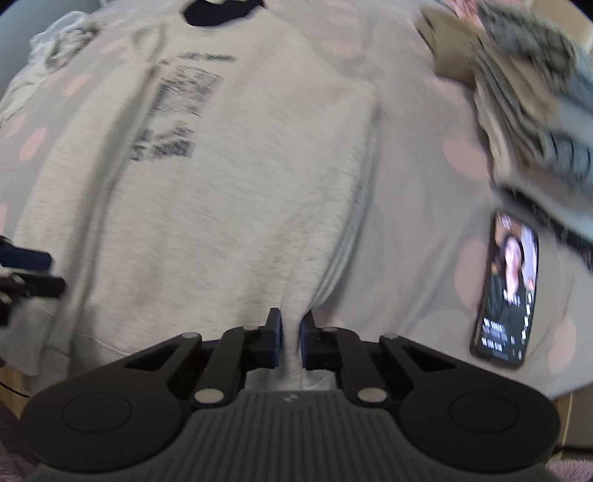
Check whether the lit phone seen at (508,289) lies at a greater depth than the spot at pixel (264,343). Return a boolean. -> True
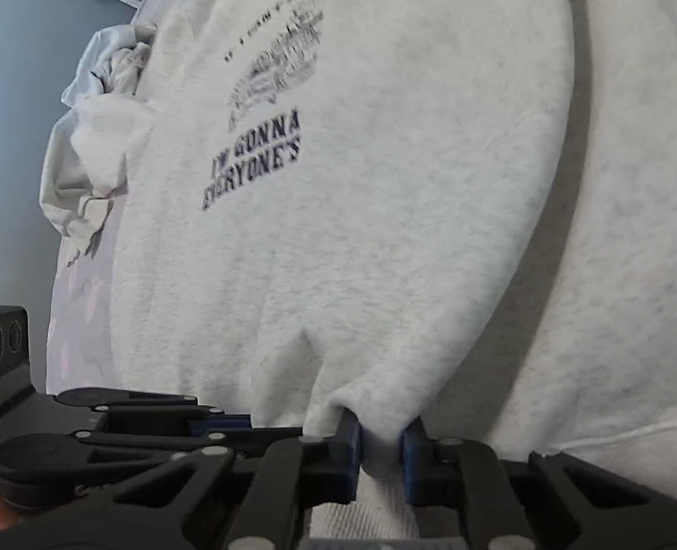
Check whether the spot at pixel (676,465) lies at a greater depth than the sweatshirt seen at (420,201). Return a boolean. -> False
